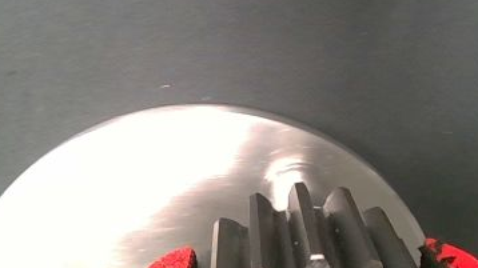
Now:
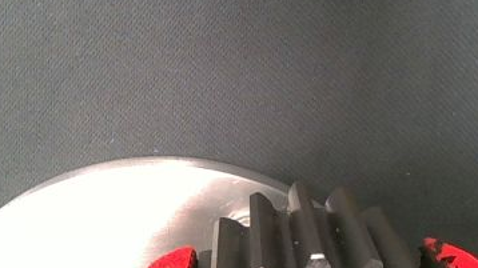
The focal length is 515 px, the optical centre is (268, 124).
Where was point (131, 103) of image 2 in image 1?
[186, 50]
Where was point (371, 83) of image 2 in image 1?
[419, 41]
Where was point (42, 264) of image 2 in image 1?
[93, 204]
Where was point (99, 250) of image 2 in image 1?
[149, 192]
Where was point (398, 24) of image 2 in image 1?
out of view
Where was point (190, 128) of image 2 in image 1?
[241, 78]
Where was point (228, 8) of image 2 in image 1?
out of view
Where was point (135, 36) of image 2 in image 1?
out of view
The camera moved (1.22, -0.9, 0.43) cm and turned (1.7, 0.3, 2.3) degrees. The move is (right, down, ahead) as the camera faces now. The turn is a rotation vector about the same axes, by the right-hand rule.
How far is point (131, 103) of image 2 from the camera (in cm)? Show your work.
Match in image 1: (186, 50)
Lens distortion: small
With the camera's turn undone = (186, 50) rotated by (-1.7, -0.3, -2.3) degrees = (181, 69)
Shift in x = 181 - 131 = 50 px
Pixels from centre = 181 - 268 = -87 px
Depth = (focal length · move right - pixels from centre · move ahead) / shift = (515 · 1.22 - (-87) · 0.43) / 50 = (628.3 - (-37.41)) / 50 = 665.71 / 50 = 13.3 cm
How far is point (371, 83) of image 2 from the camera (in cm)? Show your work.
Match in image 1: (419, 41)
Lens distortion: small
With the camera's turn undone = (419, 41) rotated by (-1.7, -0.3, -2.3) degrees = (412, 51)
Shift in x = 412 - 371 = 41 px
Pixels from centre = 412 - 268 = 144 px
Depth = (focal length · move right - pixels from centre · move ahead) / shift = (515 · 1.22 - 144 · 0.43) / 41 = (628.3 - 61.92) / 41 = 566.38 / 41 = 13.8 cm
